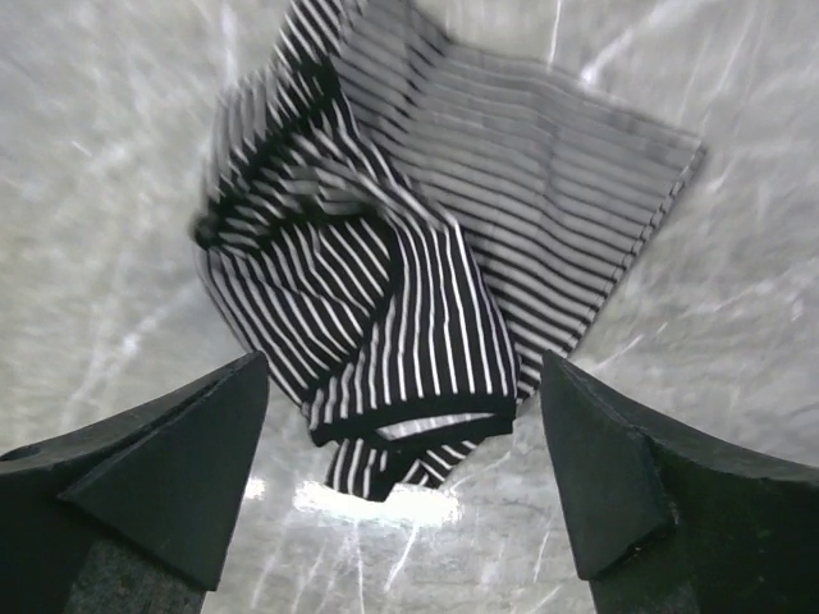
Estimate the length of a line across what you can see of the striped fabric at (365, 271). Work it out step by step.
Real size: about 26.9 cm
Edges: (283, 391), (511, 59)
Apparent size = sqrt((511 - 283)^2 + (391 - 59)^2) = 403 px
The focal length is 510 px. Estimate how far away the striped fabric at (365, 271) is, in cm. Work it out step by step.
Distance = focal length * real size / apparent size = 510 * 26.9 / 403 = 34.0 cm
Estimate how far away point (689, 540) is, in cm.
6.6
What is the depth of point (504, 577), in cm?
30.2
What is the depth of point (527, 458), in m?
0.31
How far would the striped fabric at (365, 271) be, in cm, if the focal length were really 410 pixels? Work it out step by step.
Distance = focal length * real size / apparent size = 410 * 26.9 / 403 = 27.4 cm
